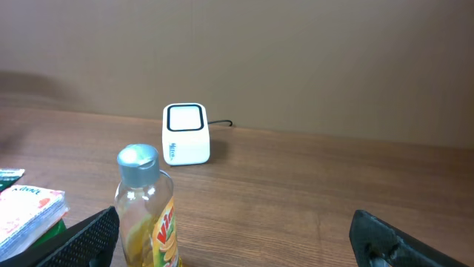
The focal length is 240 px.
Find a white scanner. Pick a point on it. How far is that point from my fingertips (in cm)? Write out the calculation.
Where the fingertips would meet: pixel (234, 221), depth ≈ 9.5 cm
White scanner: pixel (187, 147), depth ≈ 45.6 cm
Ahead = object depth - fingertip depth = 45.6 - 9.5 = 36.1 cm
Right of the fingertips ≈ -9.0 cm
Down from the fingertips ≈ -0.8 cm
Distance = sqrt(ahead^2 + right^2 + down^2) = sqrt(36.1^2 + (-9.0)^2 + (-0.8)^2) = 37.2 cm
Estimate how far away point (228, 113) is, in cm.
63.7
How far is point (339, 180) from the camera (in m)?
0.44
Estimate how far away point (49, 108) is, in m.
0.73
